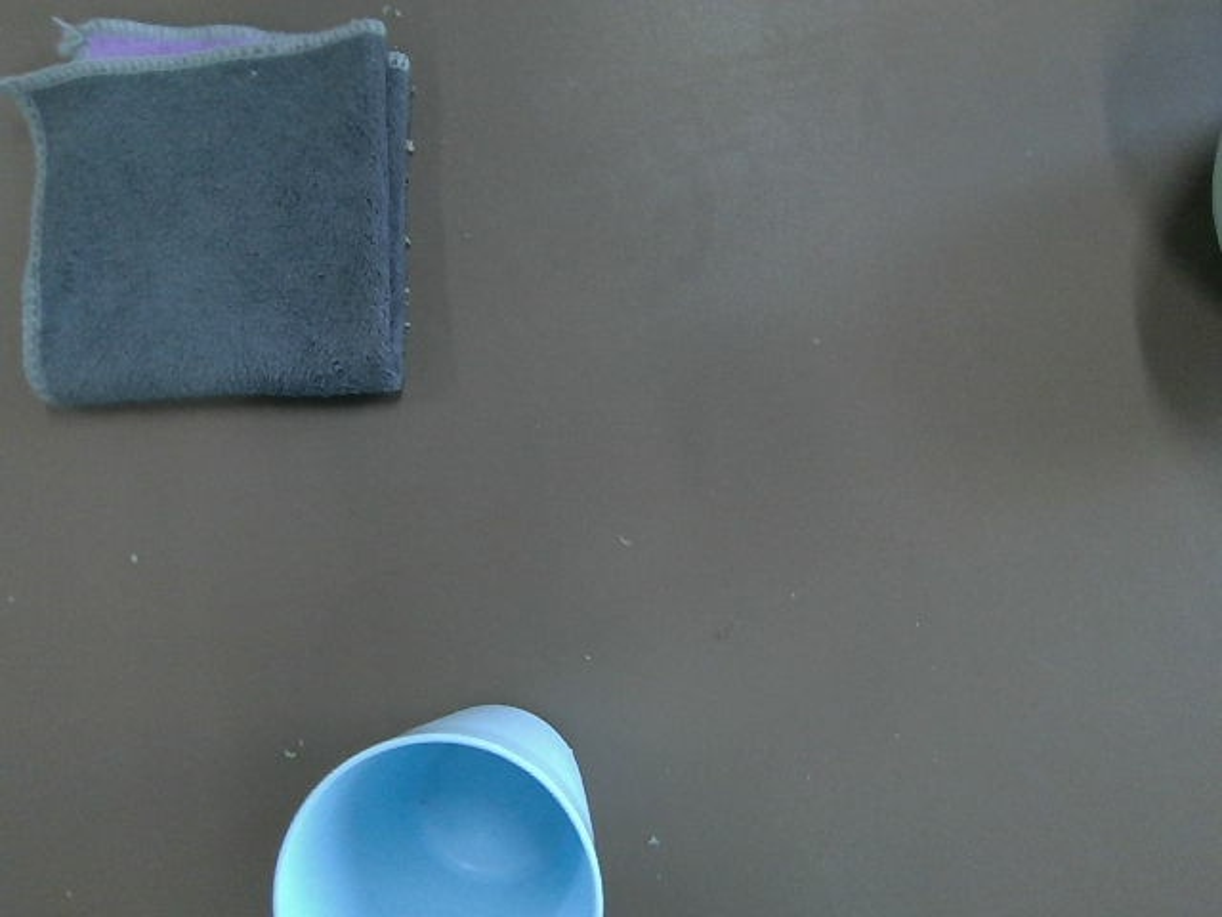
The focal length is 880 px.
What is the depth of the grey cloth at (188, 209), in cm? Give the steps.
Physical size ≈ 12.6 cm
Opposite edges: (35, 215), (406, 202)
Size in pixels = sqrt((406 - 35)^2 + (215 - 202)^2) = 371 px
Distance from the camera = focal length * physical size / size in pixels = 880 * 12.6 / 371 = 29.9 cm
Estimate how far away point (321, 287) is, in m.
0.291
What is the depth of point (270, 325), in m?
0.291
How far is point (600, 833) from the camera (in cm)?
28.6
